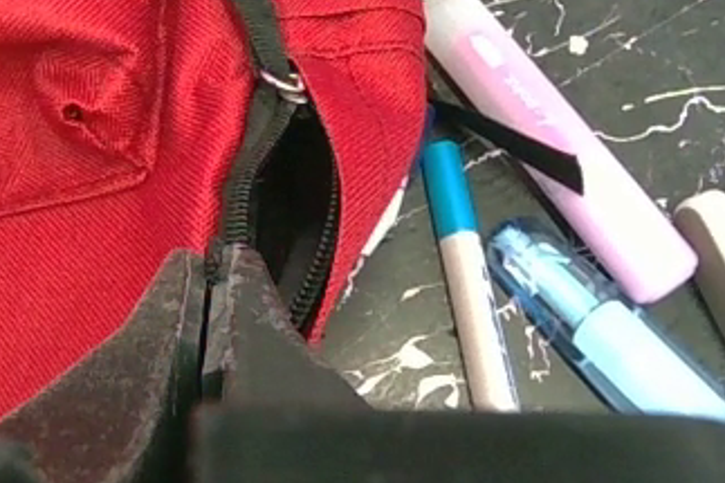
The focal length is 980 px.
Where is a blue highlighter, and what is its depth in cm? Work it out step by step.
Pixel: (602, 335)
Endpoints: (573, 367), (633, 306)
Span in the image = sqrt((633 - 573)^2 + (367 - 306)^2) = 86 px
True span ≈ 2.5 cm
Depth = focal length * true span / span in the image = 980 * 2.5 / 86 = 28.5 cm
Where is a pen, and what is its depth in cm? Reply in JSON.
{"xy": [443, 174], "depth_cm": 31.0}
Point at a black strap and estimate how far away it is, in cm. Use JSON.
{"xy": [537, 156], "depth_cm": 29.3}
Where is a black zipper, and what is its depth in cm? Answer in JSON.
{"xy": [286, 156], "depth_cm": 22.1}
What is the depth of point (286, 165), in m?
0.221
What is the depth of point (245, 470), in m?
0.033
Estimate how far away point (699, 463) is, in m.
0.033
